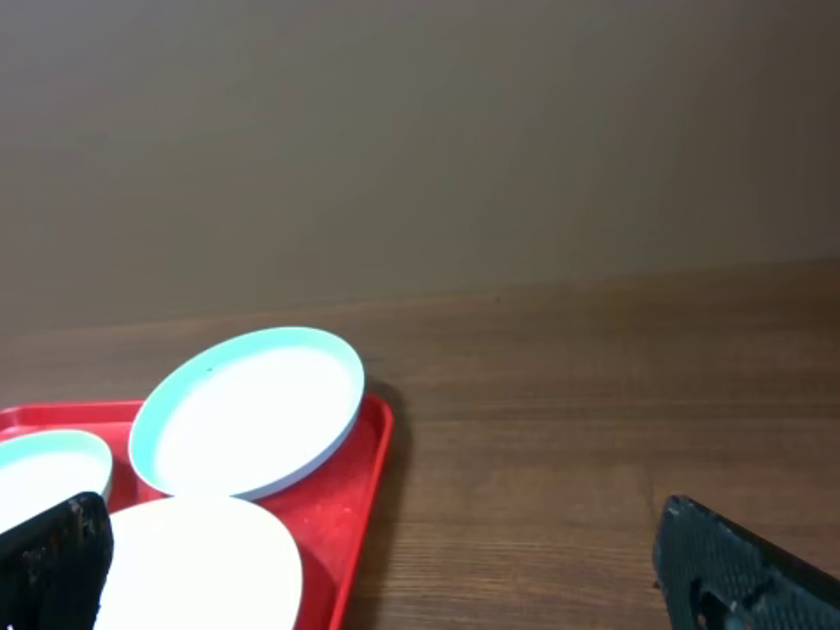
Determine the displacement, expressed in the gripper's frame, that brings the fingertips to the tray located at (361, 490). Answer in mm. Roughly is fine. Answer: left: 16 / down: 187 / forward: 215
